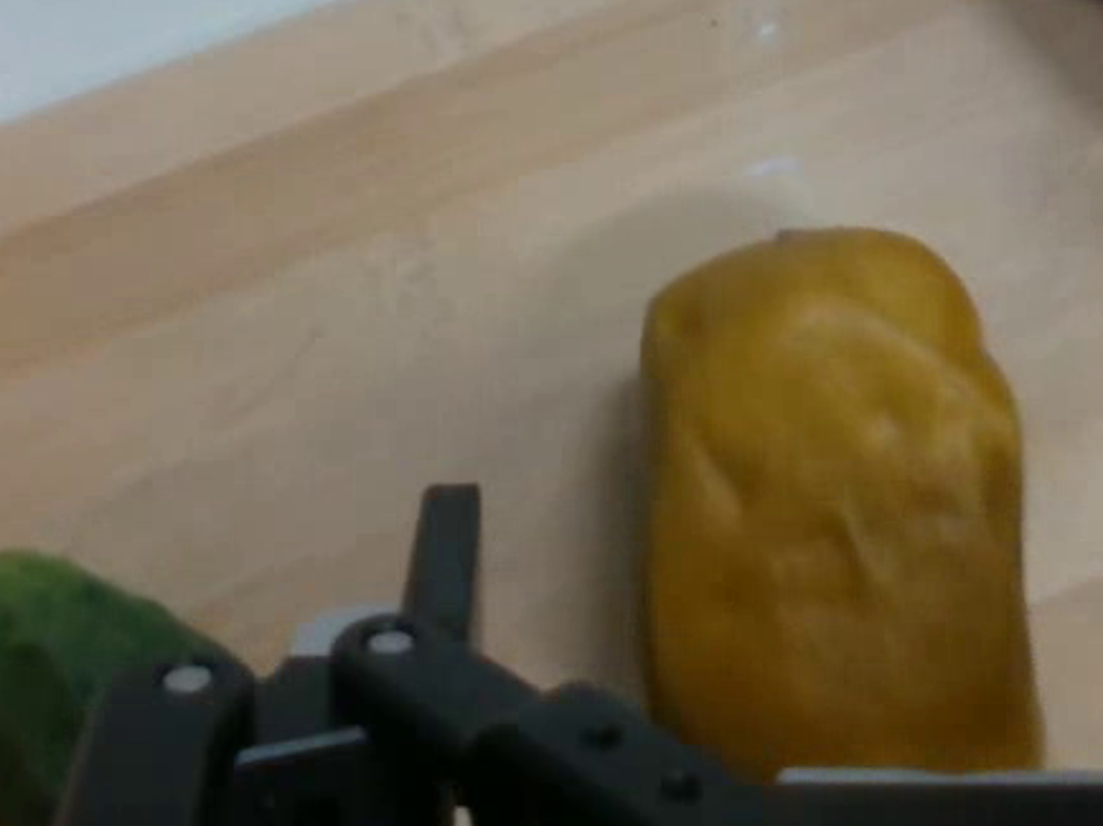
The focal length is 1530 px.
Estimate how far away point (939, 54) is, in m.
0.270
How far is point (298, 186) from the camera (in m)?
0.270
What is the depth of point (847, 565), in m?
0.200
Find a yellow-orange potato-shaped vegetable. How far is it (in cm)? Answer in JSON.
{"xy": [839, 606], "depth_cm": 19.9}
